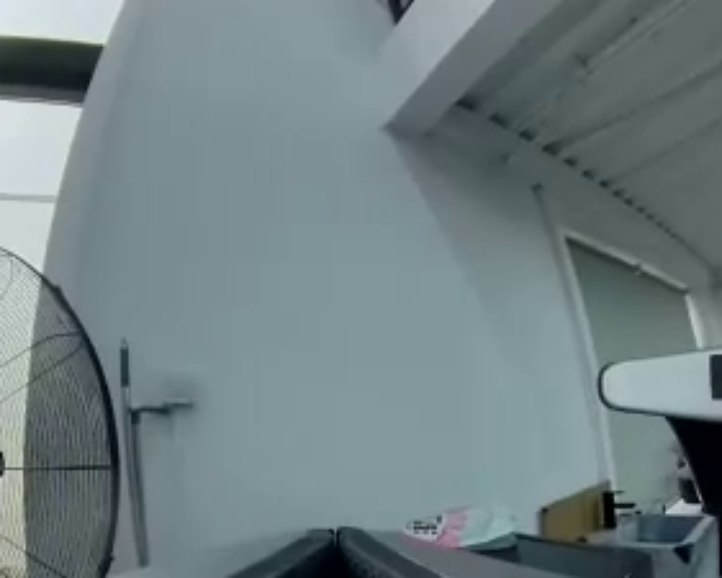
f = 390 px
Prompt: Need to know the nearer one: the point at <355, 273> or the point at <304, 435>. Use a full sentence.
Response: For the point at <355, 273> versus the point at <304, 435>, closer to the camera is the point at <304, 435>.

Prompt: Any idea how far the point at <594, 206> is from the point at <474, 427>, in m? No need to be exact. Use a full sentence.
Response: The Euclidean distance from the point at <594, 206> to the point at <474, 427> measures 2.3 m.

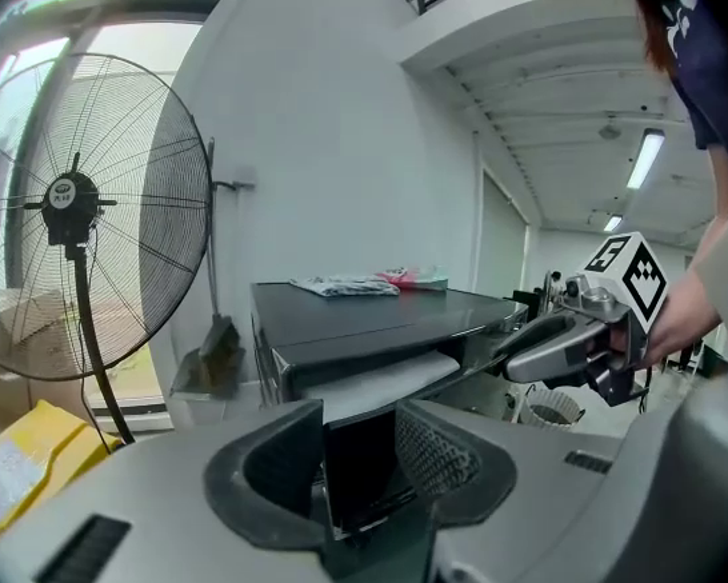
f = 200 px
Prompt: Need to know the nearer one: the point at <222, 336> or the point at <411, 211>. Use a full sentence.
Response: For the point at <222, 336> versus the point at <411, 211>, closer to the camera is the point at <222, 336>.

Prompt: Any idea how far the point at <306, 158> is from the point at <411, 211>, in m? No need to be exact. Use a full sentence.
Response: The Euclidean distance from the point at <306, 158> to the point at <411, 211> measures 0.7 m.

